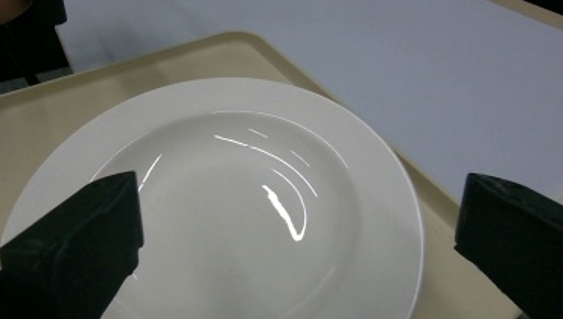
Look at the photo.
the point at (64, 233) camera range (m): 0.06
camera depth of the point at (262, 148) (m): 0.24
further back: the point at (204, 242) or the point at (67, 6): point at (67, 6)
